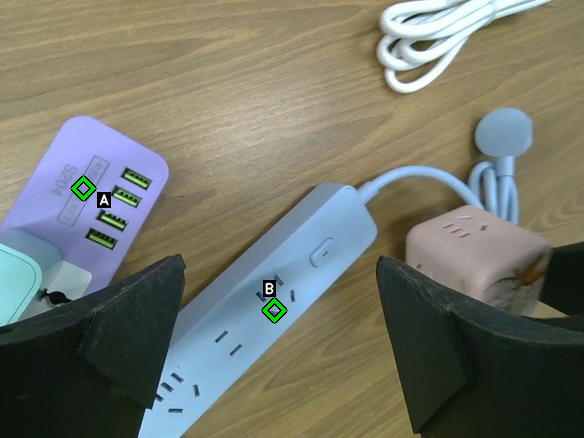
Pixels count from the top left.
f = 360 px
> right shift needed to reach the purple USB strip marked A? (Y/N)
N
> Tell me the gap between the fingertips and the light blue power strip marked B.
approximately 2.2 inches
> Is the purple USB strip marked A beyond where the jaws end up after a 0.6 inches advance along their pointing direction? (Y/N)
Y
